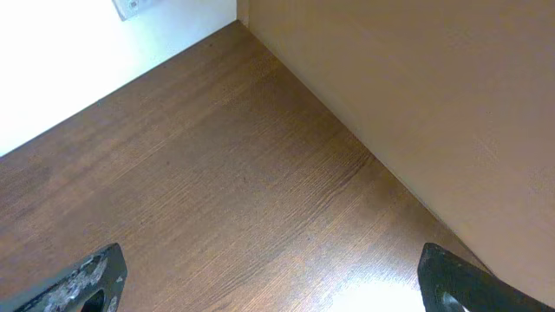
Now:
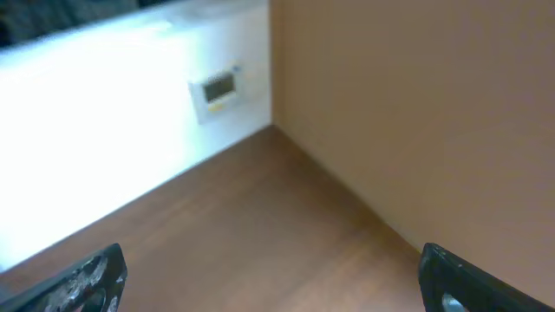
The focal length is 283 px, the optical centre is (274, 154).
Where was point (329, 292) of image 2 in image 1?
[315, 255]
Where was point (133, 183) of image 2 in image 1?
[23, 116]
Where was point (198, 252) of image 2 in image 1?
[141, 213]
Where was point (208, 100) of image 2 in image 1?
out of view
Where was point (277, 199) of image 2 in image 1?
[248, 135]
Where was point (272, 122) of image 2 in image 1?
[238, 16]
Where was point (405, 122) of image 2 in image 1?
[466, 37]
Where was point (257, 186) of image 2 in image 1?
[220, 116]
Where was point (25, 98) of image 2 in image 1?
out of view
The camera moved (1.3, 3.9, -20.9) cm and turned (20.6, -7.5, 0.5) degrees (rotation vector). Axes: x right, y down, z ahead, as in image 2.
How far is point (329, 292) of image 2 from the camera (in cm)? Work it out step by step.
In image 1: (315, 255)
Lens distortion: small
Corrected for the turn = (315, 255) rotated by (-20.6, 7.5, -0.5) degrees = (371, 399)
Parallax in y = 399 - 292 = 107 px
Pixels from centre = 399 - 154 = 245 px
Depth = (focal length · move down - pixels from centre · move ahead) / parallax = (283 · 3.9 - 245 · (-20.9)) / 107 = (1103.7 - (-5120.5)) / 107 = 6224.2 / 107 = 58.2 cm
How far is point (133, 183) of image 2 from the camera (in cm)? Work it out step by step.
In image 1: (23, 116)
Lens distortion: small
Corrected for the turn = (23, 116) rotated by (-20.6, 7.5, -0.5) degrees = (79, 220)
Parallax in x = 79 - 133 = -54 px
Pixels from centre = 79 - 274 = -195 px
Depth = (focal length · move right - pixels from centre · move ahead) / parallax = (283 · 1.3 - (-195) · (-20.9)) / (-54) = (367.9 - 4075.5) / (-54) = -3707.6 / (-54) = 68.7 cm
